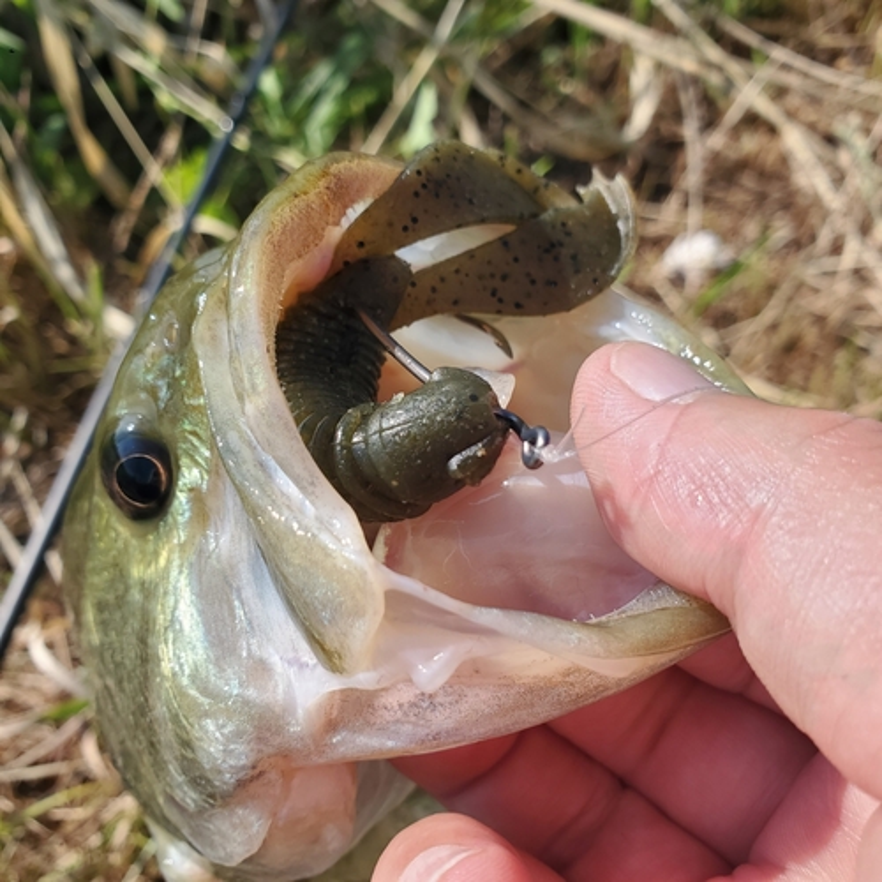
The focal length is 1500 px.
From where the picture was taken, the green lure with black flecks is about 17.4 cm away.
